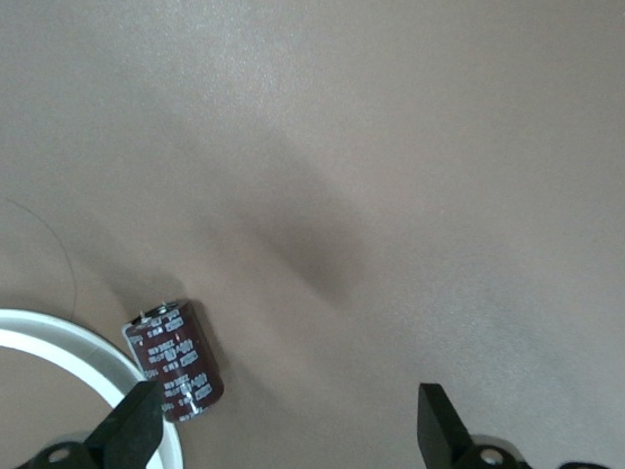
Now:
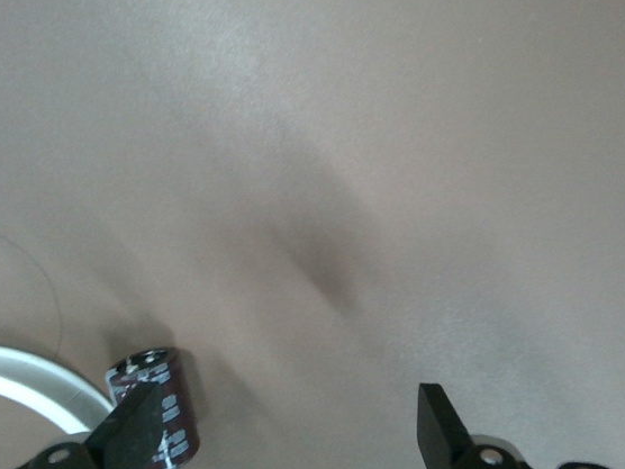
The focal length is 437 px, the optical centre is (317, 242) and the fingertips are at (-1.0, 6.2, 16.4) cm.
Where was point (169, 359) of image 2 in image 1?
[180, 307]
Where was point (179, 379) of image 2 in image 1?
[192, 325]
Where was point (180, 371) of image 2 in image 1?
[192, 318]
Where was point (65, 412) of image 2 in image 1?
[85, 364]
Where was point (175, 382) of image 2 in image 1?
[190, 328]
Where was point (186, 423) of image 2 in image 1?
[205, 367]
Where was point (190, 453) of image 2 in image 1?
[214, 397]
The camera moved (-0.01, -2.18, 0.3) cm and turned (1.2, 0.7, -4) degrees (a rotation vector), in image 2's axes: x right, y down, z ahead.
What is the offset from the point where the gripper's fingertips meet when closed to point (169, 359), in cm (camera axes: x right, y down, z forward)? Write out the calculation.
Same point in image 1: (180, 307)
Lens distortion: small
Without the rotation = (180, 307) rotated by (-1.2, -0.7, 4) degrees = (169, 307)
Disparity in y = 307 - 359 = -52 px
Pixels from centre = 307 - 242 = 65 px
Depth = (focal length × move down - pixels from centre × move ahead) / disparity = (437 × (-2.18) - 65 × 0.3) / (-52) = (-952.66 - 19.5) / (-52) = -972.16 / (-52) = 18.7 cm
Right of the camera = (x - centre x) × depth / focal length = (169 - 317) × 18.7 / 437 = -6.3 cm
Down from the camera = (y - centre y) × depth / focal length = (359 - 242) × 18.7 / 437 = 5.0 cm
From the fingertips = (right, down, depth) - fingertips = (-6.3, 5.0, 18.7) - (-1.0, 6.2, 16.4) = (-5.3, -1.2, 2.3) cm
Between the fingers? no
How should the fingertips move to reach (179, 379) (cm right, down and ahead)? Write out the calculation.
Same point in image 1: (192, 325)
Lens distortion: small
Without the rotation = (192, 325) rotated by (-1.2, -0.7, 4) degrees = (180, 326)
Disparity in y = 326 - 379 = -53 px
Pixels from centre = 326 - 242 = 84 px
Depth = (focal length × move down - pixels from centre × move ahead) / disparity = (437 × (-2.18) - 84 × 0.3) / (-53) = (-952.66 - 25.2) / (-53) = -977.86 / (-53) = 18.5 cm
Right of the camera = (x - centre x) × depth / focal length = (179 - 317) × 18.5 / 437 = -5.8 cm
Down from the camera = (y - centre y) × depth / focal length = (379 - 242) × 18.5 / 437 = 5.8 cm
From the fingertips = (right, down, depth) - fingertips = (-5.8, 5.8, 18.5) - (-1.0, 6.2, 16.4) = (-4.8, -0.4, 2.1) cm
Between the fingers? no
